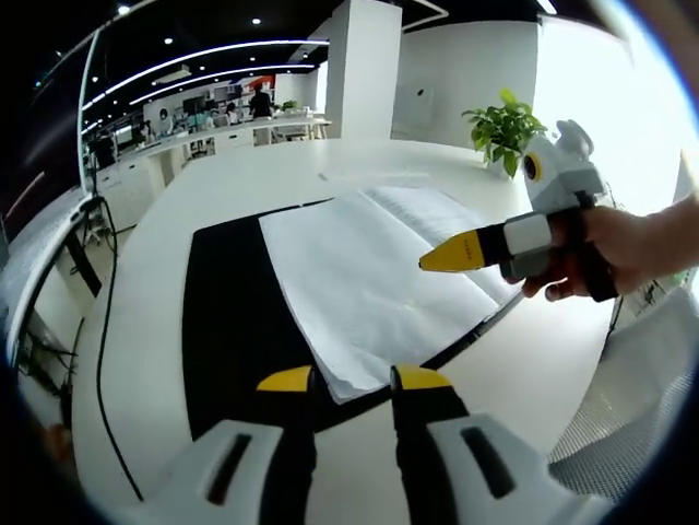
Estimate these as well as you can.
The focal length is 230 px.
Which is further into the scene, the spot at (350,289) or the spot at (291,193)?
The spot at (291,193)
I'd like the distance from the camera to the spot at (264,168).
Approx. 0.562 metres
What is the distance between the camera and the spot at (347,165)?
Approx. 0.590 metres
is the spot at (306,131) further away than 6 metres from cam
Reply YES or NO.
NO
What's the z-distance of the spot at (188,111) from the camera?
Approx. 3.412 metres
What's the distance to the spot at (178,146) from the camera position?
Approx. 1.599 metres
